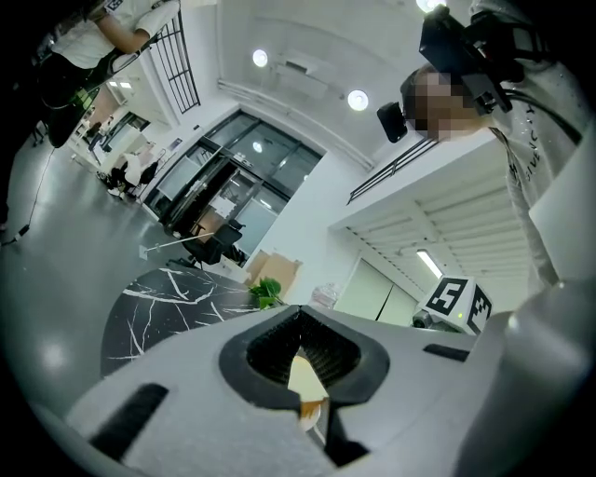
pixel (x=398, y=162) distance to camera	2.16 m
pixel (x=190, y=296) distance to camera	0.23 m
pixel (x=258, y=181) distance to camera	3.58 m
pixel (x=338, y=189) distance to camera	3.70 m
pixel (x=405, y=144) distance to camera	2.54 m
pixel (x=413, y=272) distance to camera	3.54 m
pixel (x=405, y=144) / pixel (x=398, y=162) distance	1.12 m
